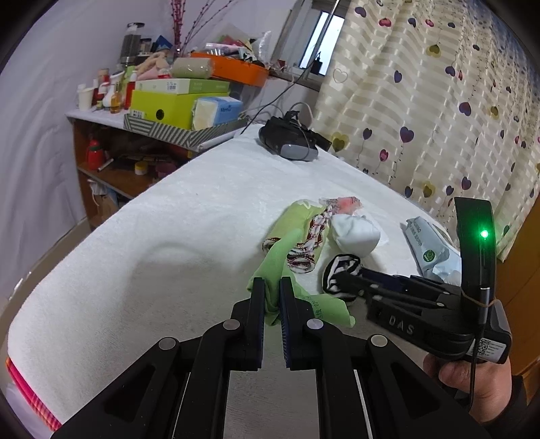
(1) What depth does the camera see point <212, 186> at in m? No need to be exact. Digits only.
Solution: 0.28
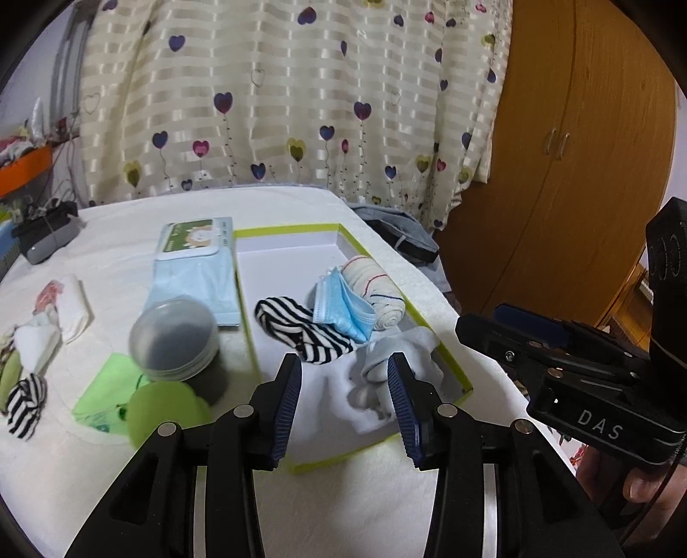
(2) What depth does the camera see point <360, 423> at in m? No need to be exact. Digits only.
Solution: 0.18
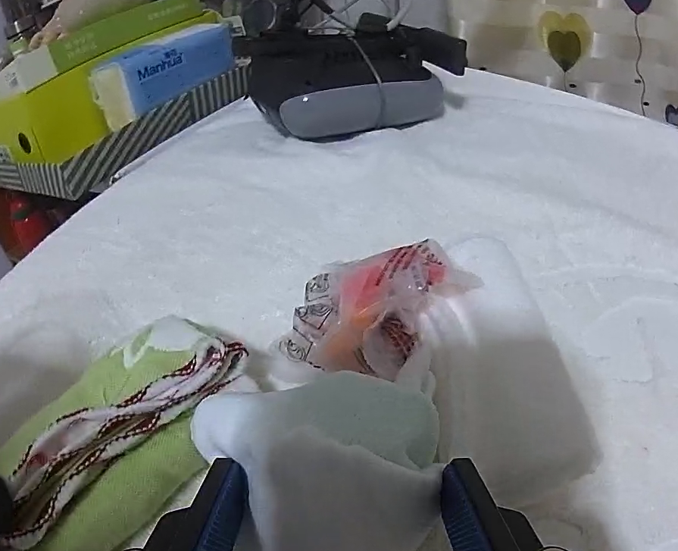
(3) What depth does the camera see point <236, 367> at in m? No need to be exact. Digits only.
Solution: 0.14
